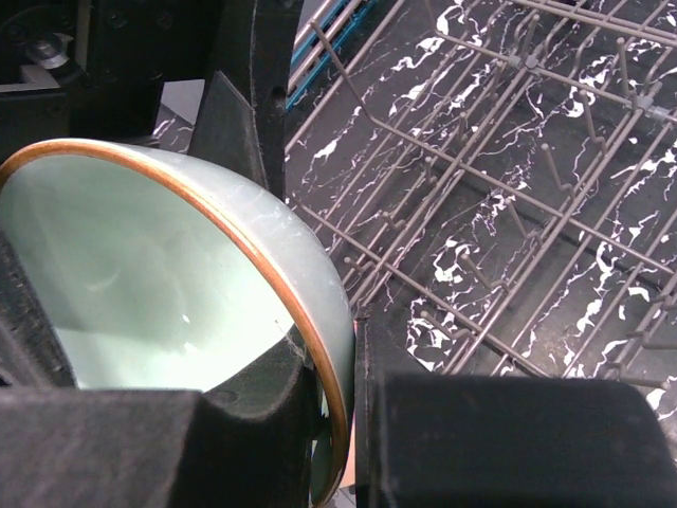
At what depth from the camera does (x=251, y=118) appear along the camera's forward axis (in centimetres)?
15.6

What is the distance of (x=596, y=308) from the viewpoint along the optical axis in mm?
345

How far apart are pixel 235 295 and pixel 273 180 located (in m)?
0.046

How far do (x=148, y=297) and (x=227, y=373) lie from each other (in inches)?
1.41

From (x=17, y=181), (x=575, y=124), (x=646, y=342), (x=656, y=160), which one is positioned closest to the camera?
(x=17, y=181)

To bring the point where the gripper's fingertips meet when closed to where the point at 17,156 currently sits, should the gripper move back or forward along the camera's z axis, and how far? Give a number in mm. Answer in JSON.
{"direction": "back", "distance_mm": 30}

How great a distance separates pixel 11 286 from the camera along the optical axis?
0.110 meters

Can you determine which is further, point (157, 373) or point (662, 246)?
point (662, 246)

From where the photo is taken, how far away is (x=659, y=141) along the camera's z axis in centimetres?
36.4

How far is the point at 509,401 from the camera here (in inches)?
1.30

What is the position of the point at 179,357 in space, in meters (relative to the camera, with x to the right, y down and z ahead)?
(-0.054, 0.035, 0.158)

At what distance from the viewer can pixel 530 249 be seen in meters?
0.370

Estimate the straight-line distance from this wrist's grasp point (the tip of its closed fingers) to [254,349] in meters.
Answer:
0.031

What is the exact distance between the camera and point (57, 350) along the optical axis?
11.9cm

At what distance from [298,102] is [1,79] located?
42.0 centimetres

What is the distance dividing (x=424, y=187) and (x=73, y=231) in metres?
0.343

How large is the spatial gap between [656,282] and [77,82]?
38.2cm

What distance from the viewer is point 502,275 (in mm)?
381

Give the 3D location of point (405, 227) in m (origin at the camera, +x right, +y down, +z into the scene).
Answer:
(0.064, -0.025, 0.430)

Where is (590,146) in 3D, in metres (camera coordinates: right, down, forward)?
(0.220, -0.094, 0.386)

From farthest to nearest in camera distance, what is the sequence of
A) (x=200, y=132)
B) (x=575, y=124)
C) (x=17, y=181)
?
(x=575, y=124) > (x=200, y=132) > (x=17, y=181)

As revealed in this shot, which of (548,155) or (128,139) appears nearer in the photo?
(128,139)

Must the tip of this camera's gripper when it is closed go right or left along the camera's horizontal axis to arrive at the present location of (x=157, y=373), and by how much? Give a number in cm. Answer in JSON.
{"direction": "left", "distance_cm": 6.3}

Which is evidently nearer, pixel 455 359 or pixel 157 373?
pixel 157 373

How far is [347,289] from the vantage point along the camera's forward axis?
435mm

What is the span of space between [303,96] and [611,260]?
367 millimetres

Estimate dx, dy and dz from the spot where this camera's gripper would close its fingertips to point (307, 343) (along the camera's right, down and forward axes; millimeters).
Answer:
(-8, 0, -51)
